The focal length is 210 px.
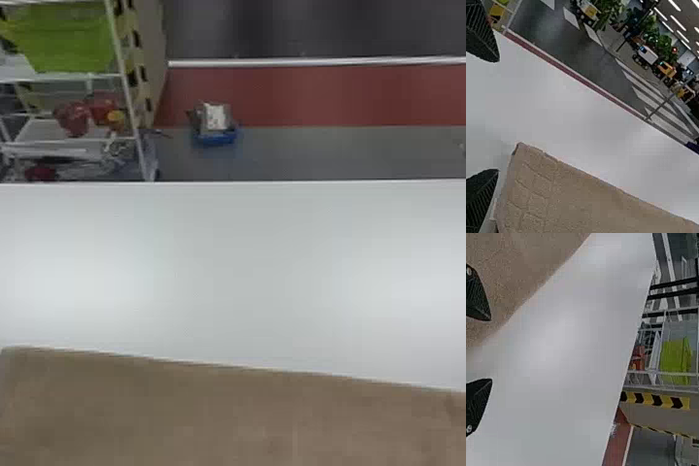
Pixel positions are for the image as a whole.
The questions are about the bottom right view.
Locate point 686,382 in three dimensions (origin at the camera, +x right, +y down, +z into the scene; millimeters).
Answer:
(806, 260, 1699)

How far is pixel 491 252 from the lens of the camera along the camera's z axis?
0.941ft

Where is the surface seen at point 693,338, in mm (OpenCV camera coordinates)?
(919, -93, 1821)

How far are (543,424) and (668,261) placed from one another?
6237 mm

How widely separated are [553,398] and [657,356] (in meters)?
1.999

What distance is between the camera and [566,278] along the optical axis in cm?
43.9

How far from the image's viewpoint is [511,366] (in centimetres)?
31.7

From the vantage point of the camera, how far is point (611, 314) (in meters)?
0.636

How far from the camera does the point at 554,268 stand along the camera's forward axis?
1.303 ft

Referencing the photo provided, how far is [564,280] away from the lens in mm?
433

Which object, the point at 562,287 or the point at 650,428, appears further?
the point at 650,428

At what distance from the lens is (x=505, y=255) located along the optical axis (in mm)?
306

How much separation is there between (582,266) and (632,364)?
149.0cm

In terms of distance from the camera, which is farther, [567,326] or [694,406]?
[694,406]

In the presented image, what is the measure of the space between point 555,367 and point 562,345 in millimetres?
50

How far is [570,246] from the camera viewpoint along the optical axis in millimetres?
443

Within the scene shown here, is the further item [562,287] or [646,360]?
[646,360]
